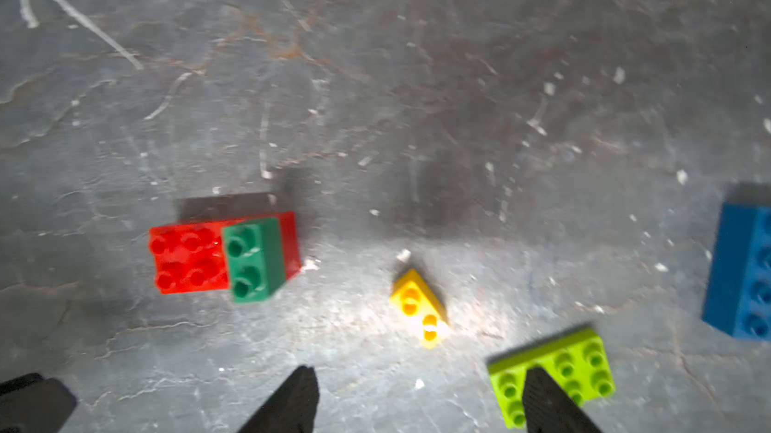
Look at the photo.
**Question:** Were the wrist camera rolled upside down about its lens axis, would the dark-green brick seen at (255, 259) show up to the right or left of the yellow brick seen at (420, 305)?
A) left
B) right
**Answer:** B

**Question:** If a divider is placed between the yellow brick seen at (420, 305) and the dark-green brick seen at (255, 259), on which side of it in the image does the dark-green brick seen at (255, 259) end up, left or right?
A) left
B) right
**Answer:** A

